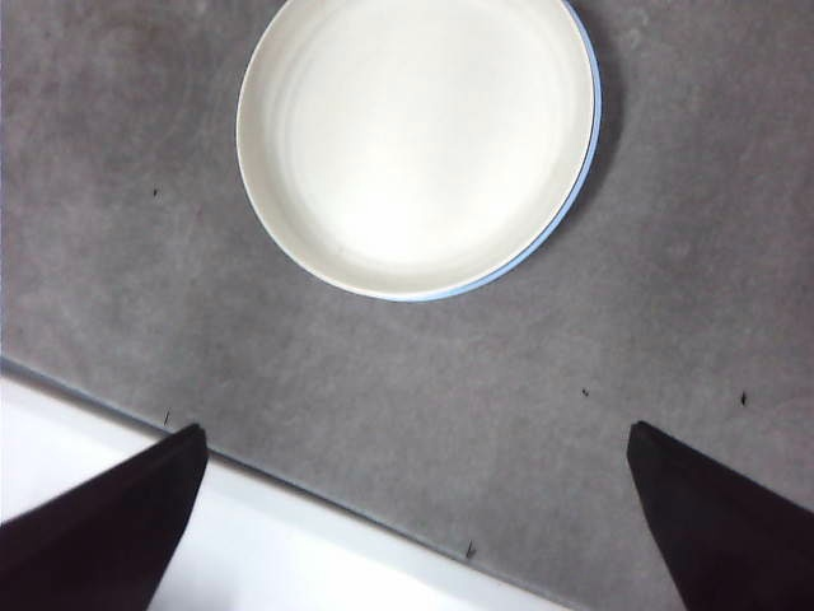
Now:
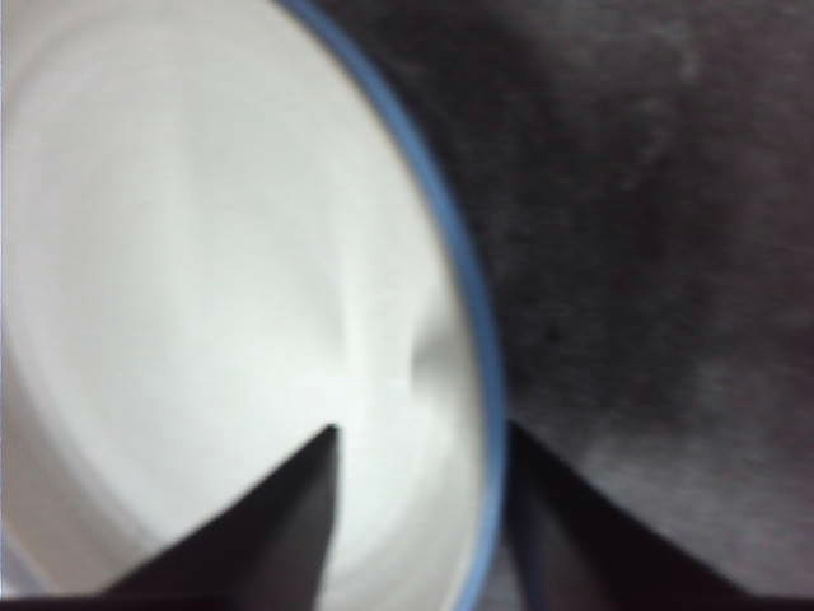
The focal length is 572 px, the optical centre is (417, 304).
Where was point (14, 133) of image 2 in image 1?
[339, 18]
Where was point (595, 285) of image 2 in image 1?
[613, 91]
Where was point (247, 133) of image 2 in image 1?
[475, 27]
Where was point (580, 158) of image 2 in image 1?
[610, 47]
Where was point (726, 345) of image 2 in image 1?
[660, 107]
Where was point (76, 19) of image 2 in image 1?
out of view
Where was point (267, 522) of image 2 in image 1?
on the gripper
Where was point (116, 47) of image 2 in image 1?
out of view
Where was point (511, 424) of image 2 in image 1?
on the gripper
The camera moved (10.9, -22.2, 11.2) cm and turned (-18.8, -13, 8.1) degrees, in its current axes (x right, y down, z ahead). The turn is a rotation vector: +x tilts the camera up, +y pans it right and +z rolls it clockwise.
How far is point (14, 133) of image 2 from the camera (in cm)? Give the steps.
Same point in image 1: (339, 18)
Lens distortion: small
Corrected for the turn = (339, 18) rotated by (18.8, 13, -8.1) degrees = (402, -258)
Shift in y = -258 - 133 = -391 px
Pixels from centre = -258 - 304 = -562 px
Depth = (focal length * move down - pixels from centre * move ahead) / shift = (572 * (-22.2) - (-562) * 11.2) / (-391) = (-12698.4 - (-6294.4)) / (-391) = -6404 / (-391) = 16.4 cm
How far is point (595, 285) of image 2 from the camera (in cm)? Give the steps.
Same point in image 1: (613, 91)
Lens distortion: small
Corrected for the turn = (613, 91) rotated by (18.8, 13, -8.1) degrees = (782, -262)
Shift in y = -262 - 285 = -547 px
Pixels from centre = -262 - 304 = -566 px
Depth = (focal length * move down - pixels from centre * move ahead) / shift = (572 * (-22.2) - (-566) * 11.2) / (-547) = (-12698.4 - (-6339.2)) / (-547) = -6359.2 / (-547) = 11.6 cm
